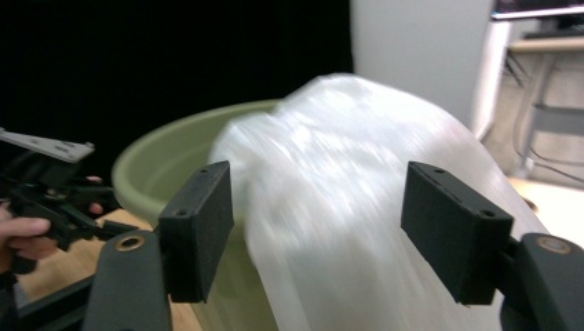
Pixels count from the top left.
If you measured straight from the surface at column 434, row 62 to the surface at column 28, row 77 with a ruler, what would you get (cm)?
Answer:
Around 177.7 cm, point to point.
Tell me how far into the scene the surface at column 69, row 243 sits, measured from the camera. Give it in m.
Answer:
Approximately 0.312 m.
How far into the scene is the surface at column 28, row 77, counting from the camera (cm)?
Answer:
It's roughly 87.3 cm from the lens.
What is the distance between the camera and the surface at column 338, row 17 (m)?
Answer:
Its depth is about 1.437 m.
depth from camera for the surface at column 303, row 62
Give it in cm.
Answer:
The depth is 162.4 cm.
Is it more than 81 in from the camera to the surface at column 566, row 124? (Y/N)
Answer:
N.
